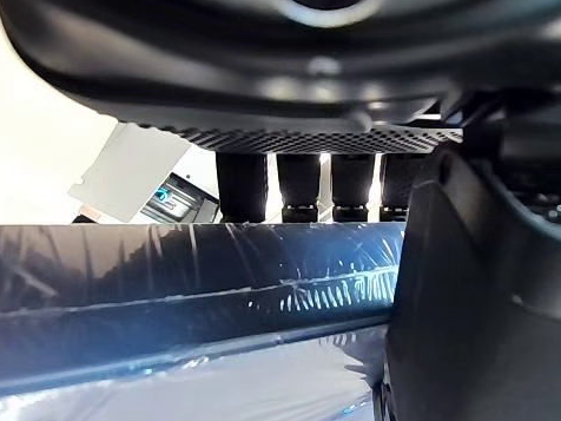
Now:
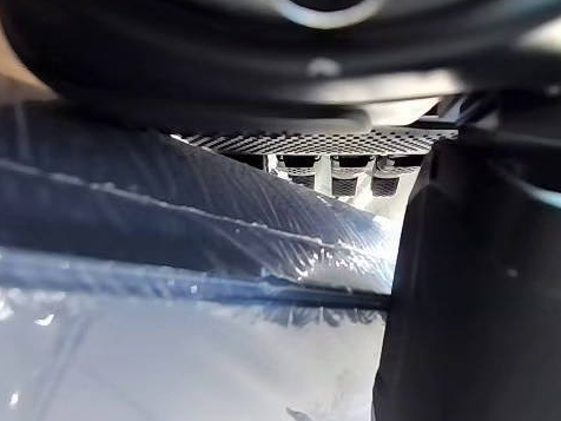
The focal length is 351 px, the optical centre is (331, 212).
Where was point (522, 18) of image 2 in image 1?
on the gripper
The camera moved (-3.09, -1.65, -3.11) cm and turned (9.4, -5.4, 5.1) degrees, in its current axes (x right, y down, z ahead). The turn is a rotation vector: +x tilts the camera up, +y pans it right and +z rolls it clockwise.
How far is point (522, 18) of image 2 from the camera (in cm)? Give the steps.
In image 1: it moves with the camera, so can't triangulate
Depth ≈ 4.2 cm
